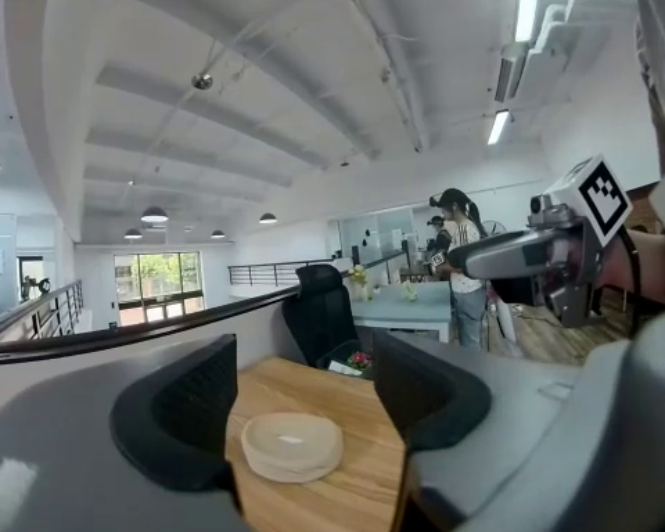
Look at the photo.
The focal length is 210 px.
**distance from camera to the surface at (293,423)?
A: 0.22 m B: 0.05 m C: 0.10 m D: 0.46 m**
D

**Which has the larger depth value, the surface at (256,76) or the surface at (484,256)?
A: the surface at (256,76) B: the surface at (484,256)**
A

**Farther one, the surface at (301,68) or the surface at (309,232)?
A: the surface at (309,232) B: the surface at (301,68)**
A

**Can you see whether the surface at (365,315) or the surface at (330,366) is farther from the camera?
A: the surface at (330,366) B: the surface at (365,315)**
B

**Could you work out the distance between the surface at (309,232) and the surface at (293,423)?
A: 3.61 m B: 2.20 m C: 5.93 m D: 1.34 m**
C

